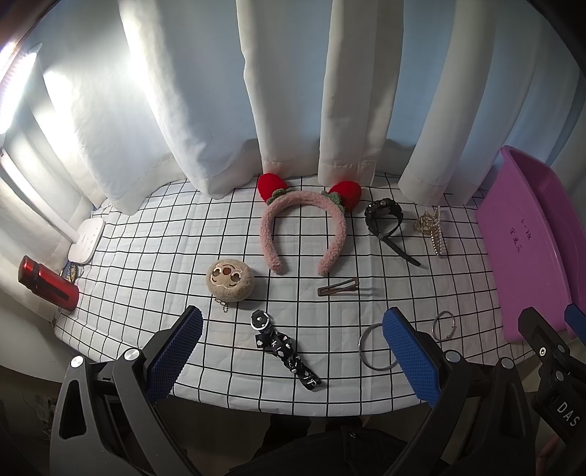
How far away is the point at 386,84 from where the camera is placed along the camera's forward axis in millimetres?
229

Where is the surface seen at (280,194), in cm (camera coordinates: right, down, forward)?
(-2.2, -9.0, 39.6)

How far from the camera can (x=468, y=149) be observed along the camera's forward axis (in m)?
0.313

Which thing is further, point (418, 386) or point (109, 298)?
point (109, 298)

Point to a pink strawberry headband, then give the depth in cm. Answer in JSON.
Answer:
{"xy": [303, 227], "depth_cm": 39.8}

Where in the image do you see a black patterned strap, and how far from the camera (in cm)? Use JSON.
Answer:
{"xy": [284, 348], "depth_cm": 28.5}

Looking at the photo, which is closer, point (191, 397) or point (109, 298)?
point (191, 397)

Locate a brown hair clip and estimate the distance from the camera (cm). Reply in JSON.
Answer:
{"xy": [339, 286], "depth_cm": 33.9}

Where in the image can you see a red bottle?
(48,284)

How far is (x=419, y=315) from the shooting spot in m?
0.304

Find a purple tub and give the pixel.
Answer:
(531, 249)

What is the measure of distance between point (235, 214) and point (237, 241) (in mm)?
63

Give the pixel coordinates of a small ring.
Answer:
(444,325)

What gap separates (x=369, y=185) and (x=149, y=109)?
1.553 feet

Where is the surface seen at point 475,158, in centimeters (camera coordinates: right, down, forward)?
(35.9, -16.8, 30.6)

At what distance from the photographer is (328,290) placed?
1.106ft

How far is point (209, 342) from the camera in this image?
309 mm

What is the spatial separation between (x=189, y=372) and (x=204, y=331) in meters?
0.076

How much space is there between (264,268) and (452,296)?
33.2cm

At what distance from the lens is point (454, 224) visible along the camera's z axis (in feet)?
1.243

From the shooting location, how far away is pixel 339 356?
28.9 centimetres

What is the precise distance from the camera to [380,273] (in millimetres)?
345

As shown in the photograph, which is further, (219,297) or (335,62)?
(219,297)
